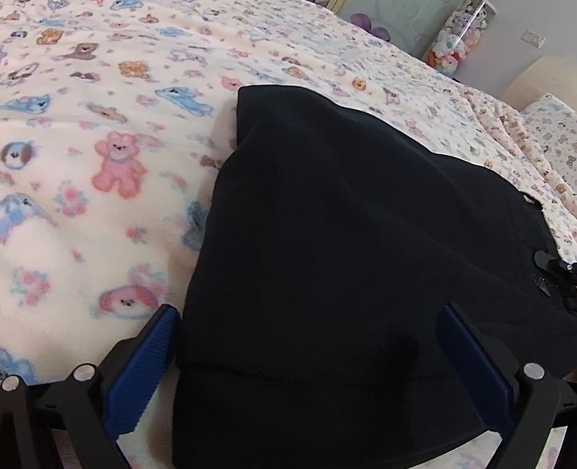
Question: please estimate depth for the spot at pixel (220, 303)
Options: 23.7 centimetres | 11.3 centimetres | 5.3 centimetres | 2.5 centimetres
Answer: 11.3 centimetres

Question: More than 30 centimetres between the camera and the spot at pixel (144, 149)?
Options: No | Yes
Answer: No

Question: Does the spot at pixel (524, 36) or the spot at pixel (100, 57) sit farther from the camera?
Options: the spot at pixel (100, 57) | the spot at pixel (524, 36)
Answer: the spot at pixel (524, 36)

